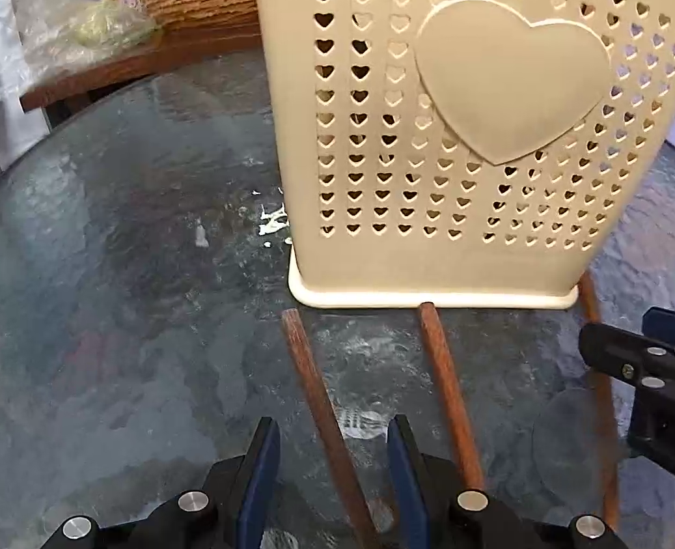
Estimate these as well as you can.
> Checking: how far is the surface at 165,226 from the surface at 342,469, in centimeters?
16
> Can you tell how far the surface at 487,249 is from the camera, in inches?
6
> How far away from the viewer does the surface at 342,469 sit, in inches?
5
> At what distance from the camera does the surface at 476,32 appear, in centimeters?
8
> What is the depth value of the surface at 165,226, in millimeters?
205
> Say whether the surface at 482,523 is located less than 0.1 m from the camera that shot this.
Yes
